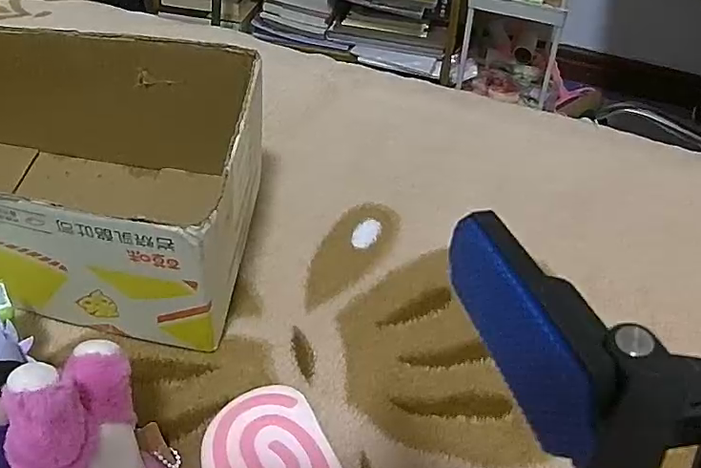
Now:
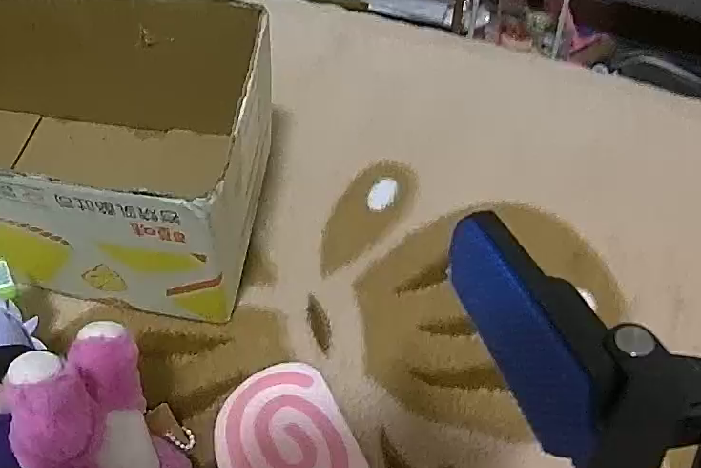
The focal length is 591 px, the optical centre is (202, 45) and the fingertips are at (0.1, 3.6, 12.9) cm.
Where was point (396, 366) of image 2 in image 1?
[376, 395]
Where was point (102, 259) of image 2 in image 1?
[97, 285]
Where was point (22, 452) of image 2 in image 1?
[16, 459]
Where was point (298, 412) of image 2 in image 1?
[283, 431]
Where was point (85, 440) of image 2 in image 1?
[78, 449]
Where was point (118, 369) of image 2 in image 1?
[111, 384]
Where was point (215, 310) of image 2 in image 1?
[203, 339]
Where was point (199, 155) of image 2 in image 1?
[193, 189]
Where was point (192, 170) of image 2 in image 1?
[186, 202]
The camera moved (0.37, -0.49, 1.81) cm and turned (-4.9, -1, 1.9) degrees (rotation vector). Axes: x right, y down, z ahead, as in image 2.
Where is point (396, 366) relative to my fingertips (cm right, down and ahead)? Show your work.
In image 1: (376, 395)
Lens distortion: too large to triangulate
Depth by eye ~ 25.3 cm
Right of the camera ~ 9.7 cm
Down from the camera ~ 16.0 cm
Offset = (right, down, depth) - fingertips = (9.7, 16.0, 25.3) - (0.1, 3.6, 12.9) = (9.6, 12.4, 12.4) cm
Between the fingers? no
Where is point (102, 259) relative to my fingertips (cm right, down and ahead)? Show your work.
In image 1: (97, 285)
Lens distortion: too large to triangulate
Depth by eye ~ 26.9 cm
Right of the camera ~ -4.8 cm
Down from the camera ~ 10.3 cm
Offset = (right, down, depth) - fingertips = (-4.8, 10.3, 26.9) - (0.1, 3.6, 12.9) = (-4.9, 6.7, 14.0) cm
Between the fingers? no
